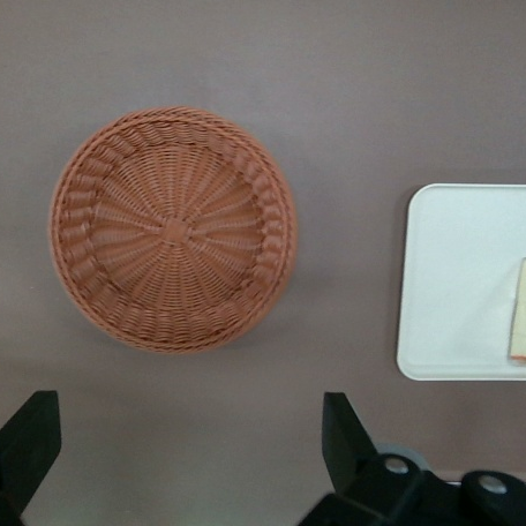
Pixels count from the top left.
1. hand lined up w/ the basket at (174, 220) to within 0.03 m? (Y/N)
N
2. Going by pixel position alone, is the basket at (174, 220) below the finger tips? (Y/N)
N.
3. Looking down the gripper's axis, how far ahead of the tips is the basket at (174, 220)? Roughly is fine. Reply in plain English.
The gripper's remaining advance to be level with the basket at (174, 220) is 16 in.
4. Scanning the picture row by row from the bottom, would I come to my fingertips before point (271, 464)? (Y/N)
N.
